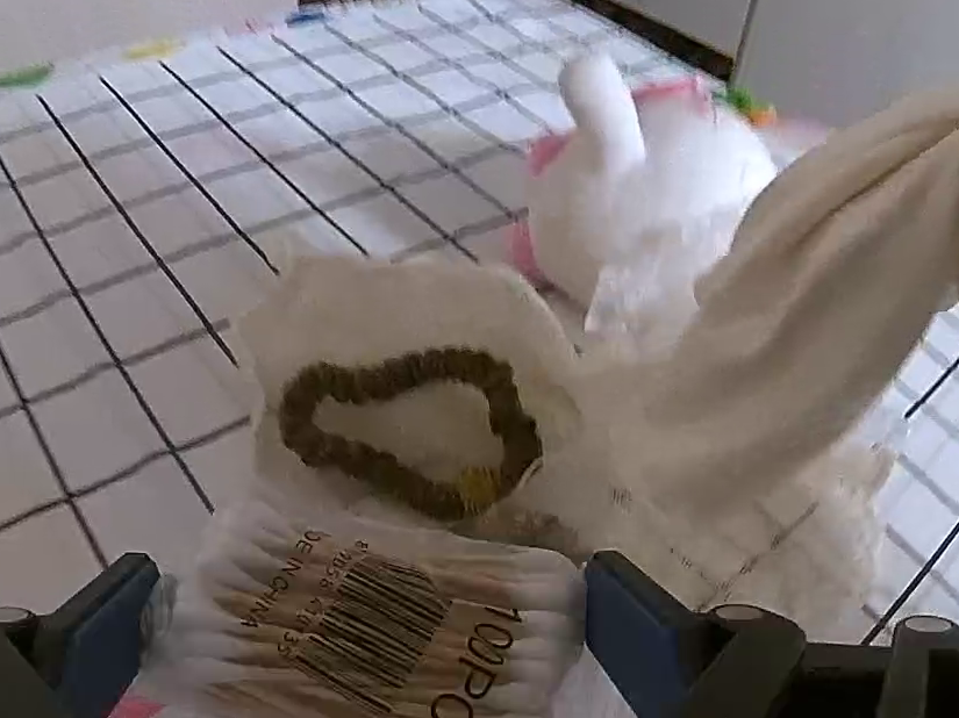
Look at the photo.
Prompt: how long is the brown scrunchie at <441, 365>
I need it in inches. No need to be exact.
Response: 3 inches or so.

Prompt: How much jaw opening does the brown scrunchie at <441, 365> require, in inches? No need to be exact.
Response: Approximately 2 inches.

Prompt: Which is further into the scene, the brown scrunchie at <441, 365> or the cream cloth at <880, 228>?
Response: That would be the brown scrunchie.

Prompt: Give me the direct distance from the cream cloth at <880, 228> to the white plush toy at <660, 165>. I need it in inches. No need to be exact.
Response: Roughly 6 inches.

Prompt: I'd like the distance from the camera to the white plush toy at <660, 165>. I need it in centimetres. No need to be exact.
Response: About 29 centimetres.

